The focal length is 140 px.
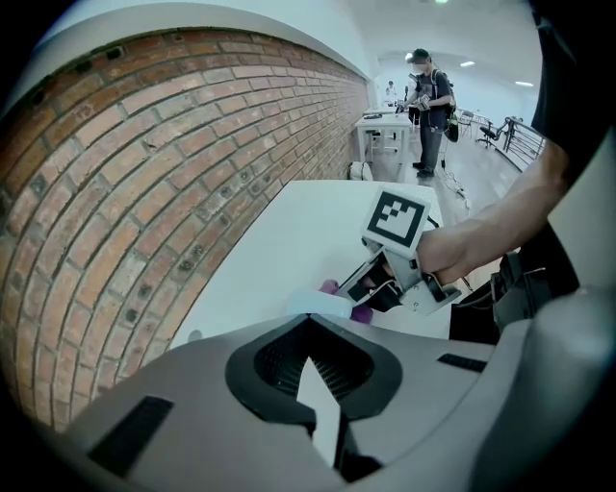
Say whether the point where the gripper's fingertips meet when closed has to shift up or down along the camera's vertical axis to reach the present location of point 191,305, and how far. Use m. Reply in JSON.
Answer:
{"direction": "down", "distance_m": 0.133}

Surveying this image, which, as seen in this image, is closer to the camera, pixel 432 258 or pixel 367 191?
pixel 432 258

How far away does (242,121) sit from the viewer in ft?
1.27

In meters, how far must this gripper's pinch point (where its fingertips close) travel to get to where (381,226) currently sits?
0.11

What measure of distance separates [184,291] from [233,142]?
488 mm

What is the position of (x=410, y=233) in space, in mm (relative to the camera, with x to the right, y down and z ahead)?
(109, -12, 133)

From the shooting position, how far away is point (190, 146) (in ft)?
0.93

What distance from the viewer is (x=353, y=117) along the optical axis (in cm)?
146.9

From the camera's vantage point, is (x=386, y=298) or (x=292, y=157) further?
(x=292, y=157)

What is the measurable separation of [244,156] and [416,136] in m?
4.69

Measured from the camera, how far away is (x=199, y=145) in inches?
11.98

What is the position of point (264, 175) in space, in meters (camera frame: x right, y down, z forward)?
(-0.164, -0.276, 0.535)

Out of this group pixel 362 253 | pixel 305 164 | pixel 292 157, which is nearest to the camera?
pixel 362 253

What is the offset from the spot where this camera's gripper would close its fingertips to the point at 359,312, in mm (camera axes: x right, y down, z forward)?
(73, 50, 91)

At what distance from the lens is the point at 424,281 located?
13.9 cm

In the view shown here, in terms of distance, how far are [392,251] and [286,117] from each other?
76.0 cm

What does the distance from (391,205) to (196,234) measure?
45.9cm

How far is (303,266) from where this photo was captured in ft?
1.18

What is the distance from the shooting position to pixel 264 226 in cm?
50.2

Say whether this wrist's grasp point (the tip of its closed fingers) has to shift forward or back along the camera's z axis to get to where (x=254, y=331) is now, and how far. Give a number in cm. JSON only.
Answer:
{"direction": "back", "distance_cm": 3.5}

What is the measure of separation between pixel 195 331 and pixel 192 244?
0.796 feet

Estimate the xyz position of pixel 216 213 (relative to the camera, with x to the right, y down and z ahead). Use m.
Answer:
(-0.274, -0.095, 0.401)

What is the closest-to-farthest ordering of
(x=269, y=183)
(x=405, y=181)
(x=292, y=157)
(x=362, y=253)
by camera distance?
(x=362, y=253)
(x=269, y=183)
(x=292, y=157)
(x=405, y=181)

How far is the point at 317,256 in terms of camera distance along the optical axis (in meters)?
0.37

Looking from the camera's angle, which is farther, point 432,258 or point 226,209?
point 226,209

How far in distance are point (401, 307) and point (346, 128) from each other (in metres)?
1.71

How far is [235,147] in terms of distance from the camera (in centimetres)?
40.1
